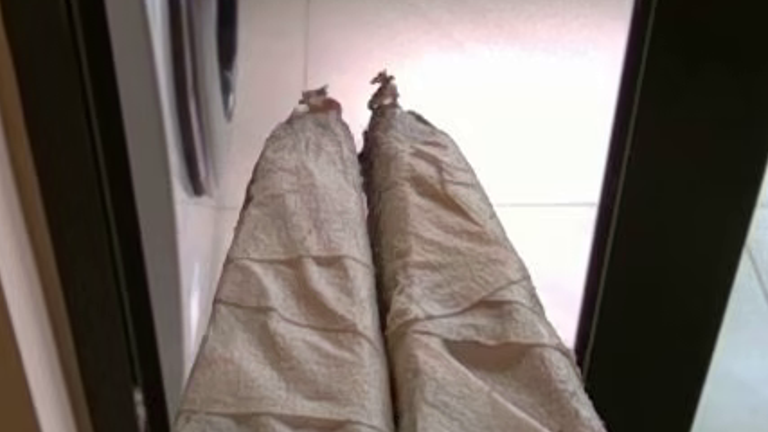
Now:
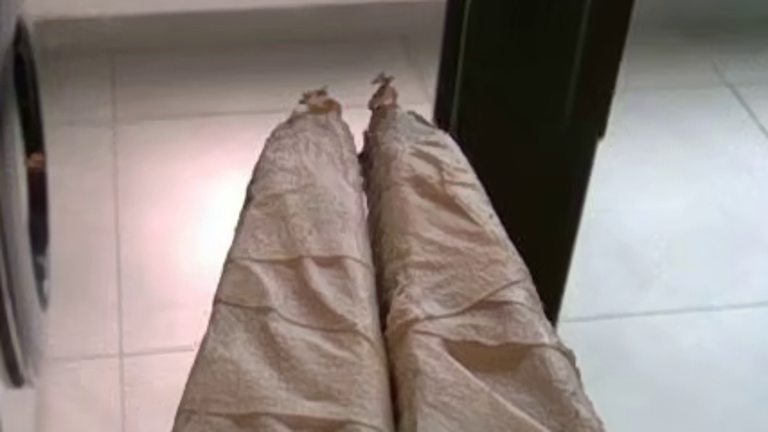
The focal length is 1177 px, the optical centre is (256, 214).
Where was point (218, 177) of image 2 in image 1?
[402, 51]
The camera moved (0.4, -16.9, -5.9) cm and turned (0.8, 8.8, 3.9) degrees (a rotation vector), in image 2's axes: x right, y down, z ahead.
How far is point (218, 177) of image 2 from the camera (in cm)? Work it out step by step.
Match in image 1: (402, 51)
Lens distortion: small
Corrected for the turn = (402, 51) rotated by (-0.8, -8.8, -3.9) degrees = (210, 65)
Disparity in y = 65 − 177 = -112 px
Pixels from centre = 65 − 214 = -149 px
Depth = (focal length × move down − pixels from centre × move ahead) / disparity = (1177 × (-16.9) − (-149) × (-5.9)) / (-112) = (-19891.3 − 879.1) / (-112) = -20770.4 / (-112) = 185.5 cm
